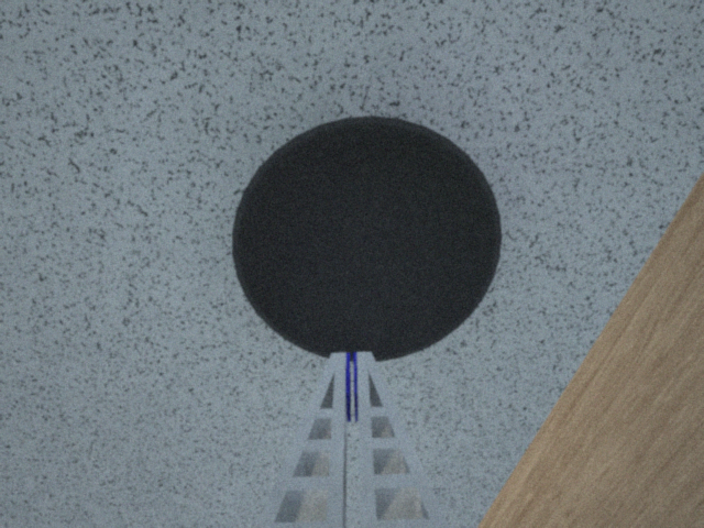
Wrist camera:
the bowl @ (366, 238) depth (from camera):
26.3 cm.
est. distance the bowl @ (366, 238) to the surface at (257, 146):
8.5 cm.
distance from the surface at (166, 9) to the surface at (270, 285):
15.1 cm.
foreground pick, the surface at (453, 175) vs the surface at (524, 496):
The surface at (453, 175).
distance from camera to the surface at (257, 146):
24.0 cm.
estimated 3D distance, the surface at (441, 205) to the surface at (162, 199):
16.9 cm.
